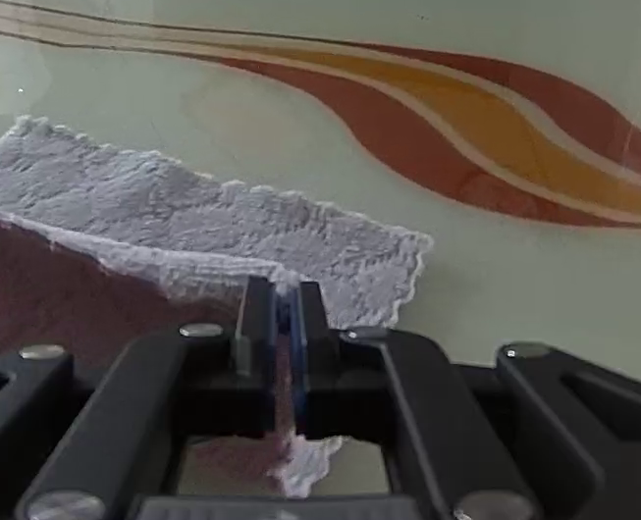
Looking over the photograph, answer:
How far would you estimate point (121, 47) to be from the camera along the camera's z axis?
41.9 cm

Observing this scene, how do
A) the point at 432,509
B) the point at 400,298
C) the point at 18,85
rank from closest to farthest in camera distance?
the point at 432,509 < the point at 400,298 < the point at 18,85

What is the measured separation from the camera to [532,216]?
0.313 metres

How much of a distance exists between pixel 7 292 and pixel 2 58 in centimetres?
28.2

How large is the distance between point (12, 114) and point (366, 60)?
20.3cm

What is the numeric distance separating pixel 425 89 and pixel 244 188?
0.407 ft

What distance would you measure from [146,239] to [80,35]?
204mm

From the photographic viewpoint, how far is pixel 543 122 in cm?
36.4

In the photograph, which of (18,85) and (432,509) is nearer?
(432,509)

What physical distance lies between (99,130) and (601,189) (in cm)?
24.9

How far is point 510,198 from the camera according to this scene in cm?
32.1

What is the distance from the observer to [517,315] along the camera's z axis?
10.79 inches

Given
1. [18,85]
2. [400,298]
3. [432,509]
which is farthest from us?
[18,85]

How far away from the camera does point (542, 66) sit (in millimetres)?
404

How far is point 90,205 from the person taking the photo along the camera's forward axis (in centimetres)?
31.3

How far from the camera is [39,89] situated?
15.26 inches

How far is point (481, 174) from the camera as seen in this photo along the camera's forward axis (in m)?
0.335

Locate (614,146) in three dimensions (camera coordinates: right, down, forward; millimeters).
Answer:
(150, -53, 350)

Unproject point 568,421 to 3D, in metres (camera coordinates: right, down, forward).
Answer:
(0.026, 0.018, 0.073)

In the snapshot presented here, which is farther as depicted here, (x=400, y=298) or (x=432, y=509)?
(x=400, y=298)

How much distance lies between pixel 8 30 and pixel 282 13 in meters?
0.185

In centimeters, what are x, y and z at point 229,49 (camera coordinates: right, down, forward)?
(-5.4, -12.3, 41.6)
